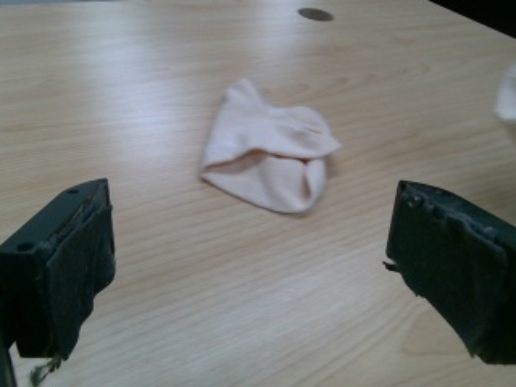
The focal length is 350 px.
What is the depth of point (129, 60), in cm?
32.8
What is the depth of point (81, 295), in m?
0.078
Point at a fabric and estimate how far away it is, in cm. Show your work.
Pixel: (271, 142)
Edge pixels: (213, 127), (324, 171)
Apparent span = √((324 - 213)² + (171 - 127)²) = 119 px
Actual span ≈ 8.2 cm
Depth = focal length · actual span / apparent span = 350 · 8.2 / 119 = 24.1 cm
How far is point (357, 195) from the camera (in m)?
0.230
